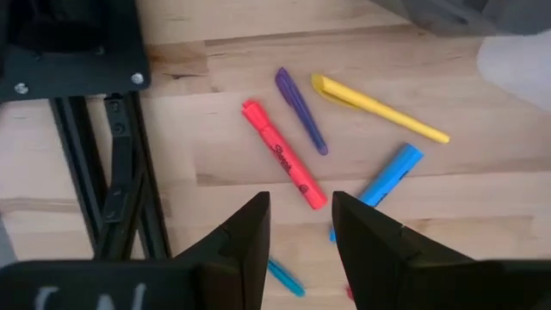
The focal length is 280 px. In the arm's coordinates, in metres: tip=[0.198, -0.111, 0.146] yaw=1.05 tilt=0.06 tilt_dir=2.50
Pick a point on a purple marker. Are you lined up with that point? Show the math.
Purple marker: pixel (300, 109)
Spot straight below the gripper: (287, 128)
Error right in the image ≈ 0.010 m
Error up in the image ≈ 0.018 m
Image right, in the arm's axes = (cos(yaw), sin(yaw)) = (cos(1.05), sin(1.05)) = (0.498, 0.867)
Image up, in the arm's axes = (-sin(yaw), cos(yaw)) = (-0.867, 0.498)
Move = error right * image right + error up * image up = 0.010 * (0.498, 0.867) + 0.018 * (-0.867, 0.498) = (-0.011, 0.018) m
Goal = tip + move = (0.198, -0.111) + (-0.011, 0.018) = (0.187, -0.093) m
Length of the move = sqrt((-0.011)^2 + 0.018^2) = 0.021 m
Lined up (within 0.02 m)? 0.021 >= 0.02, so no
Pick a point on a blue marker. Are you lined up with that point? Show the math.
Blue marker: pixel (384, 179)
Spot straight below the gripper: (287, 128)
Error right in the image ≈ 0.089 m
Error up in the image ≈ -0.045 m
Image right, in the arm's axes = (cos(yaw), sin(yaw)) = (cos(1.05), sin(1.05)) = (0.498, 0.867)
Image up, in the arm's axes = (-sin(yaw), cos(yaw)) = (-0.867, 0.498)
Move = error right * image right + error up * image up = 0.089 * (0.498, 0.867) + (-0.045) * (-0.867, 0.498) = (0.083, 0.055) m
Goal = tip + move = (0.198, -0.111) + (0.083, 0.055) = (0.281, -0.056) m
Length of the move = sqrt(0.083^2 + 0.055^2) = 0.100 m
Lined up (within 0.02 m)? 0.100 >= 0.02, so no
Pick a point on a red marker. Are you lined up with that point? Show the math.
Red marker: pixel (282, 154)
Spot straight below the gripper: (287, 128)
Error right in the image ≈ -0.005 m
Error up in the image ≈ -0.023 m
Image right, in the arm's axes = (cos(yaw), sin(yaw)) = (cos(1.05), sin(1.05)) = (0.498, 0.867)
Image up, in the arm's axes = (-sin(yaw), cos(yaw)) = (-0.867, 0.498)
Move = error right * image right + error up * image up = -0.005 * (0.498, 0.867) + (-0.023) * (-0.867, 0.498) = (0.017, -0.016) m
Goal = tip + move = (0.198, -0.111) + (0.017, -0.016) = (0.215, -0.127) m
Length of the move = sqrt(0.017^2 + (-0.016)^2) = 0.023 m
Lined up (within 0.02 m)? 0.023 >= 0.02, so no
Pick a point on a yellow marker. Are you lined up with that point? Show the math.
Yellow marker: pixel (378, 107)
Spot straight below the gripper: (287, 128)
Error right in the image ≈ 0.080 m
Error up in the image ≈ 0.021 m
Image right, in the arm's axes = (cos(yaw), sin(yaw)) = (cos(1.05), sin(1.05)) = (0.498, 0.867)
Image up, in the arm's axes = (-sin(yaw), cos(yaw)) = (-0.867, 0.498)
Move = error right * image right + error up * image up = 0.080 * (0.498, 0.867) + 0.021 * (-0.867, 0.498) = (0.022, 0.080) m
Goal = tip + move = (0.198, -0.111) + (0.022, 0.080) = (0.220, -0.031) m
Length of the move = sqrt(0.022^2 + 0.080^2) = 0.083 m
Lined up (within 0.02 m)? 0.083 >= 0.02, so no
